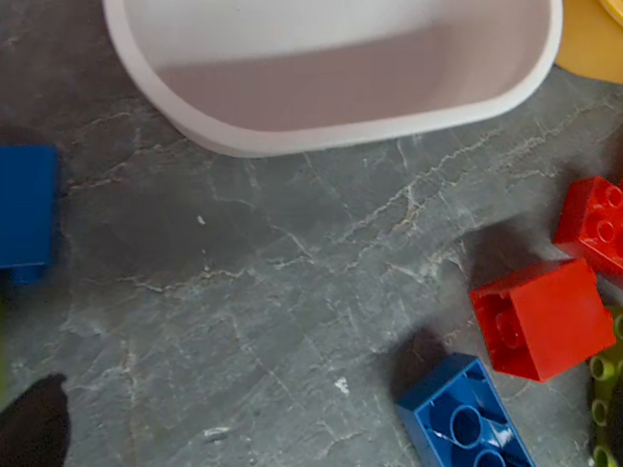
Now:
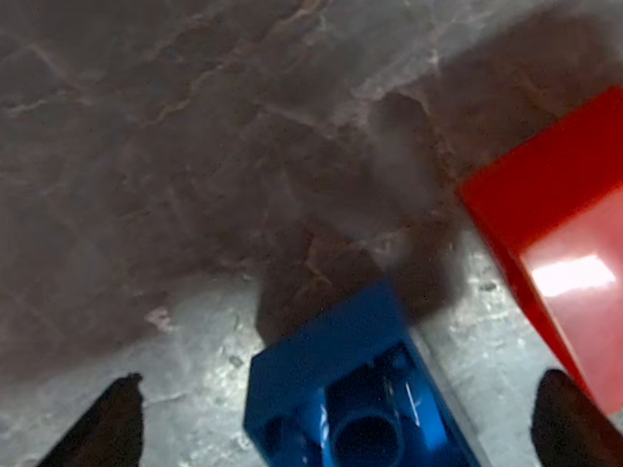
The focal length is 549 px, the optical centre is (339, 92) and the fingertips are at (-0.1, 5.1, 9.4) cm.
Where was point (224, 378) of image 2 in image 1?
[374, 422]
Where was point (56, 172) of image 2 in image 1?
[296, 299]
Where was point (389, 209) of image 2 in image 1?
[449, 320]
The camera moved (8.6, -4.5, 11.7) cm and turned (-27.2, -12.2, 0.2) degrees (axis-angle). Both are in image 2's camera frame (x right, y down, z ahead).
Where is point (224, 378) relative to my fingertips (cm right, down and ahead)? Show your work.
Same point in image 1: (374, 422)
Lens distortion: small
With the camera's turn undone = (374, 422) rotated by (27.2, 12.2, -0.2) degrees = (484, 133)
Parallax in x = 484 - 224 = 260 px
Pixels from centre = 484 - 339 = 145 px
Depth = (focal length · move right - pixels from centre · move ahead) / parallax = (549 · 8.6 - 145 · 11.7) / 260 = (4721.4 - 1696.5) / 260 = 3024.9 / 260 = 11.6 cm
Right of the camera ≈ -2.4 cm
Down from the camera ≈ 5.7 cm
Offset = (right, down, depth) - fingertips = (-2.4, 5.7, 11.6) - (-0.1, 5.1, 9.4) = (-2.3, 0.6, 2.2) cm
Would closing now pinch that exact spot? no
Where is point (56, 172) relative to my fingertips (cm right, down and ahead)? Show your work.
Same point in image 1: (296, 299)
Lens distortion: small
With the camera's turn undone = (296, 299) rotated by (27.2, 12.2, -0.2) degrees = (415, 28)
Parallax in x = 415 - 56 = 359 px
Pixels from centre = 415 - 339 = 76 px
Depth = (focal length · move right - pixels from centre · move ahead) / parallax = (549 · 8.6 - 76 · 11.7) / 359 = (4721.4 - 889.2) / 359 = 3832.2 / 359 = 10.7 cm
Right of the camera = (x - centre x) · depth / focal length = (56 - 339) · 10.7 / 549 = -5.5 cm
Down from the camera = (y - centre y) · depth / focal length = (172 - 92) · 10.7 / 549 = 1.6 cm
Offset = (right, down, depth) - fingertips = (-5.5, 1.6, 10.7) - (-0.1, 5.1, 9.4) = (-5.4, -3.5, 1.3) cm
Would closing now pinch that exact spot? no
